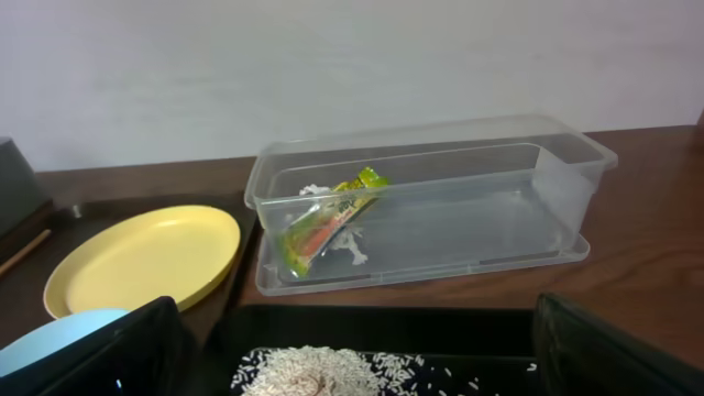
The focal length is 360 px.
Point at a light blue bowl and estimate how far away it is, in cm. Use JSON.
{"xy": [59, 333], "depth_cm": 26.0}
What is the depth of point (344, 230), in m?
0.350
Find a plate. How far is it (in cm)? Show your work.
Pixel: (162, 254)
Opposite edges: (58, 265), (233, 254)
Size in the image = √((233 - 58)² + (265 - 254)²) = 175 px
Actual size ≈ 18.0 cm
Distance = focal length · actual size / size in the image = 360 · 18.0 / 175 = 37.0 cm
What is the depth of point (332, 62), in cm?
54.3
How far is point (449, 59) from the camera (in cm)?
53.9
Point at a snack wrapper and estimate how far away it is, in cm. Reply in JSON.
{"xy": [311, 232], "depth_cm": 33.6}
